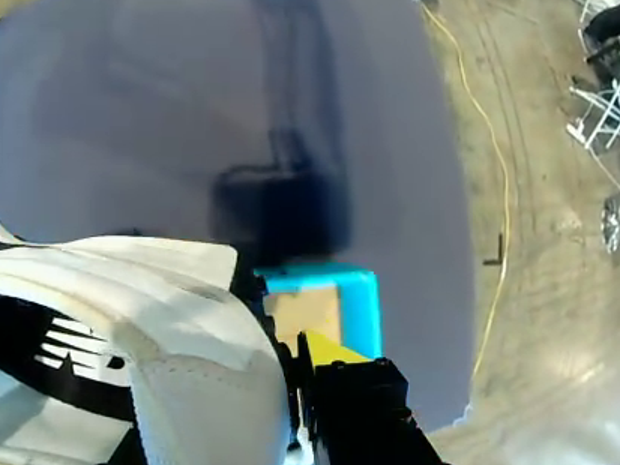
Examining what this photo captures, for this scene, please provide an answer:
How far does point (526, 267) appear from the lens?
1385mm

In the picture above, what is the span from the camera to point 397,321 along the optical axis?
459 mm

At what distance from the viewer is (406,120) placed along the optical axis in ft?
1.555

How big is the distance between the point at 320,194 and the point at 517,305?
1483 mm

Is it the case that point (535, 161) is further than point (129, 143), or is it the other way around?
point (535, 161)

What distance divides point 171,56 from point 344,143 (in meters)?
0.315

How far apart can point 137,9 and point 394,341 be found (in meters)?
0.728

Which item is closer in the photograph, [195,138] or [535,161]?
[195,138]

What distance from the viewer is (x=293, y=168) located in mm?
444

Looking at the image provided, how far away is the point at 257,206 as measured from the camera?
0.435 meters

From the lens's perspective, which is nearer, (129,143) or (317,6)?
(129,143)

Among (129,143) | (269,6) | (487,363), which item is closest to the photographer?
(129,143)

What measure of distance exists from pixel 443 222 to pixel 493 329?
1.227 meters

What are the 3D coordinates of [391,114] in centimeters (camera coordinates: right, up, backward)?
(13.3, 18.4, -47.0)

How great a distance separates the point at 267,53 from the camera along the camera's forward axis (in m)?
0.445

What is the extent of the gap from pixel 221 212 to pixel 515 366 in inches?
69.62

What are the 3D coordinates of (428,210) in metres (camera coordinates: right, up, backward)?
(0.186, 0.032, -0.473)

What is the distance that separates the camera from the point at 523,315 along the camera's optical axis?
1379mm

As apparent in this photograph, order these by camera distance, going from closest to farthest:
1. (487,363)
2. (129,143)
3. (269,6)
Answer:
(129,143)
(269,6)
(487,363)

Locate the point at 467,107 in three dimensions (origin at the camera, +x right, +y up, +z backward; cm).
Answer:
(80.4, 60.2, -135.8)

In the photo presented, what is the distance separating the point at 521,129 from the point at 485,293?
2.978 ft

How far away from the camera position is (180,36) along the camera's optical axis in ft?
1.393

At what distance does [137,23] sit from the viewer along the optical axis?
413 millimetres
